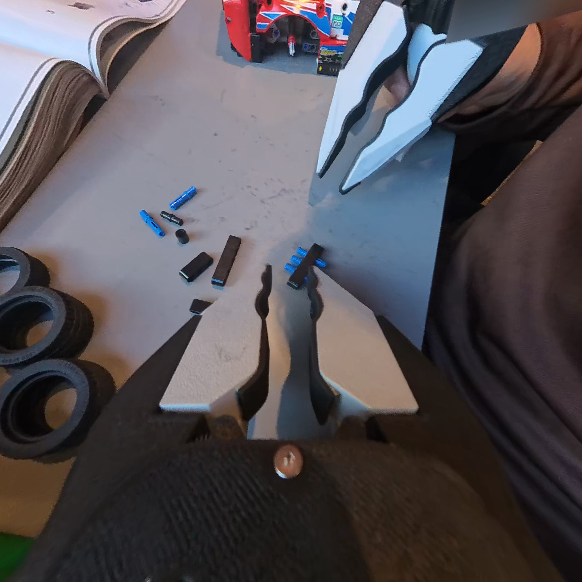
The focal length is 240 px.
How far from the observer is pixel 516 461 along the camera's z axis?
0.561 feet

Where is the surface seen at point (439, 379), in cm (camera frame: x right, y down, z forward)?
(4.3, 2.6, 7.1)

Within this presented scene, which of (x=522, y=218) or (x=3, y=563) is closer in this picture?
(x=3, y=563)

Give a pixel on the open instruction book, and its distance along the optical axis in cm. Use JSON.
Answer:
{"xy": [47, 63], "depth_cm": 17.2}

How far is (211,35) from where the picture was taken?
27.1 centimetres

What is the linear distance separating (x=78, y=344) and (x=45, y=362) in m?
0.019

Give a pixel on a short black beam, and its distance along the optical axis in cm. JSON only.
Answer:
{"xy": [195, 266], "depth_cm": 16.3}

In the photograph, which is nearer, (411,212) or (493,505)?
(493,505)

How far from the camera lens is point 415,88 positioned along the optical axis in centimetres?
14.8

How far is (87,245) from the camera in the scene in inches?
6.59

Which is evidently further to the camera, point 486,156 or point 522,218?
point 486,156

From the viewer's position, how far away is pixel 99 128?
0.677ft

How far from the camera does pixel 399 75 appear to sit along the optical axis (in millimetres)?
184

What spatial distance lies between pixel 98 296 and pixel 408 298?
0.689 ft

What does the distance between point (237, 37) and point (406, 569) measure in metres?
0.367

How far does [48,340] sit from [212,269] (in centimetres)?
9.2

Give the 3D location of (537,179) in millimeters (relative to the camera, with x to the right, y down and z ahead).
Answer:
(190, -86, 188)

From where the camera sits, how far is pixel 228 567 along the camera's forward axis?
3.8cm

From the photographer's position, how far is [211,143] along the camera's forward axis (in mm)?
213

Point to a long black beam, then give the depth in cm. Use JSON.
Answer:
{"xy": [226, 259], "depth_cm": 16.7}

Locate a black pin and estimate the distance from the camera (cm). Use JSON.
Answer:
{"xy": [172, 218], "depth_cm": 17.6}

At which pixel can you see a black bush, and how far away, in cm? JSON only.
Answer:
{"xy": [182, 236], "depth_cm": 16.9}

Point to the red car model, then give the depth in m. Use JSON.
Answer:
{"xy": [283, 28], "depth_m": 0.256}
